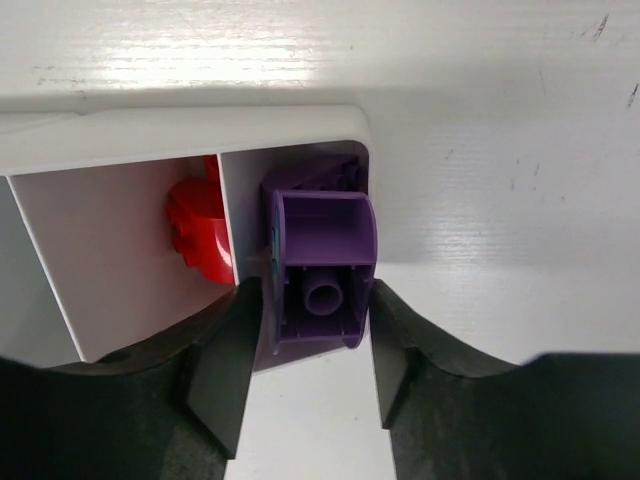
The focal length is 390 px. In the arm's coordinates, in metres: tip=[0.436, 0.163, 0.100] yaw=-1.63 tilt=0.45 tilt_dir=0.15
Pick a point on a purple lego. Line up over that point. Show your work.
Purple lego: pixel (323, 242)
Going straight down, the gripper lands at: (313, 287)
Offset right in the image ~ 0.005 m
Offset up in the image ~ 0.023 m
Image right, in the arm's axes = (cos(yaw), sin(yaw)) = (cos(-1.63), sin(-1.63)) = (-0.059, -0.998)
Image up, in the arm's axes = (-sin(yaw), cos(yaw)) = (0.998, -0.059)
Move = offset right * image right + offset up * image up = 0.005 * (-0.059, -0.998) + 0.023 * (0.998, -0.059) = (0.023, -0.006) m
Target = tip + move = (0.436, 0.163) + (0.023, -0.006) = (0.459, 0.157) m
Length of the move = sqrt(0.023**2 + (-0.006)**2) = 0.024 m
Lined up already (within 0.02 m)? 0.024 >= 0.02, so no
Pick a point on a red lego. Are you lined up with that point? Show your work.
Red lego: pixel (194, 204)
Going straight down, the gripper lands at: (313, 287)
Offset right in the image ~ -0.056 m
Offset up in the image ~ 0.021 m
Image right, in the arm's axes = (cos(yaw), sin(yaw)) = (cos(-1.63), sin(-1.63)) = (-0.059, -0.998)
Image up, in the arm's axes = (-sin(yaw), cos(yaw)) = (0.998, -0.059)
Move = offset right * image right + offset up * image up = -0.056 * (-0.059, -0.998) + 0.021 * (0.998, -0.059) = (0.024, 0.055) m
Target = tip + move = (0.436, 0.163) + (0.024, 0.055) = (0.460, 0.218) m
Length of the move = sqrt(0.024**2 + 0.055**2) = 0.060 m
Lined up (within 0.02 m)? 0.060 >= 0.02, so no
